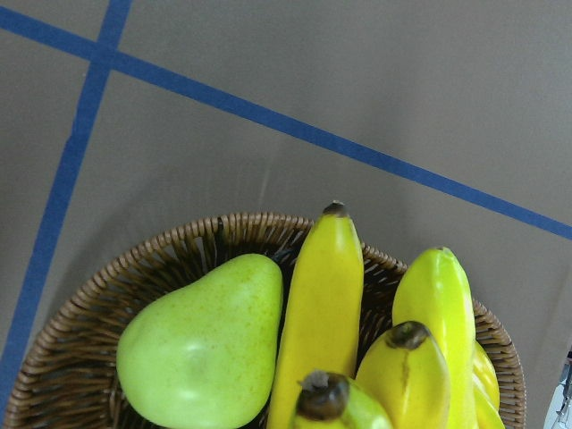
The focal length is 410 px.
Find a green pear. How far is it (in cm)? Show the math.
Position in the image: (197, 350)
Edge pixels: (119, 341), (277, 341)
Size in the image = 277 - 119 = 158 px
Actual size ~ 7.2 cm
Distance = focal length * actual size / size in the image = 410 * 7.2 / 158 = 18.7 cm
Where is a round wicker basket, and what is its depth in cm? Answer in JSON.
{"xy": [66, 388], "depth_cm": 20.6}
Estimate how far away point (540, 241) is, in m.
0.32
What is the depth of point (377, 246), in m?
0.28
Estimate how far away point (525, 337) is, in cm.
32.9
